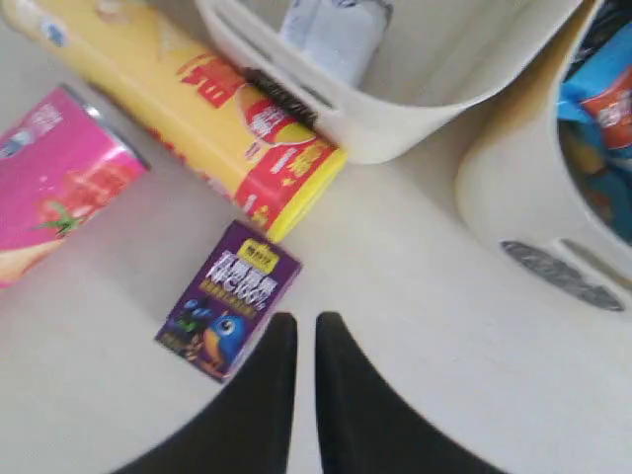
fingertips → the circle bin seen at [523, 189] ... 14 cm
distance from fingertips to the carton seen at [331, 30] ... 17 cm
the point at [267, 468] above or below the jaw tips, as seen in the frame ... below
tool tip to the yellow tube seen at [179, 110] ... 19 cm
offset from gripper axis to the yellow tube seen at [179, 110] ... left 7 cm, then up 3 cm
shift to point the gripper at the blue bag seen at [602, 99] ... right 15 cm, then up 4 cm
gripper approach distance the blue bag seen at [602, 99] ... 15 cm
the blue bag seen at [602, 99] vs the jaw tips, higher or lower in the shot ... higher
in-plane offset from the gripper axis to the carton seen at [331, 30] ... right 1 cm, then up 7 cm
